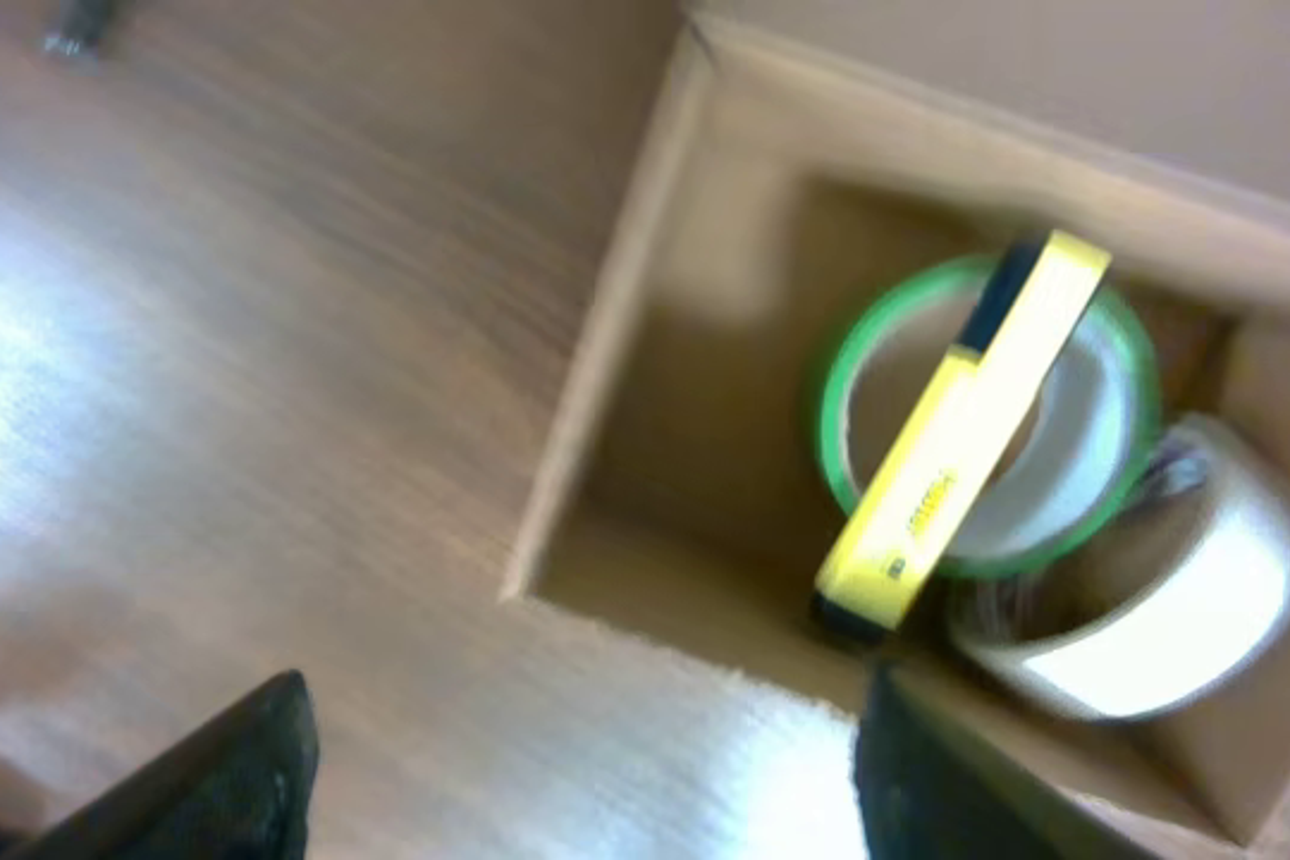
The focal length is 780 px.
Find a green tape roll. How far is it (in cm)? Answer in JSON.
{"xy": [1049, 502], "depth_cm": 21.4}
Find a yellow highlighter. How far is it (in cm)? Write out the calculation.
Pixel: (994, 366)
Endpoints: (841, 631), (1071, 237)
Span in the image = √((1071 - 841)² + (631 - 237)²) = 456 px
Real span ≈ 11.8 cm
Depth = focal length · real span / span in the image = 780 · 11.8 / 456 = 20.2 cm
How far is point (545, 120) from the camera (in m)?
0.261
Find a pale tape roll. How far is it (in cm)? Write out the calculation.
Pixel: (1186, 584)
Endpoints: (1024, 694), (1285, 485)
Span in the image = √((1285 - 1024)² + (694 - 485)²) = 334 px
Real span ≈ 8.2 cm
Depth = focal length · real span / span in the image = 780 · 8.2 / 334 = 19.1 cm
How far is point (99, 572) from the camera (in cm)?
31.5
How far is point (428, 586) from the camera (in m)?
0.300
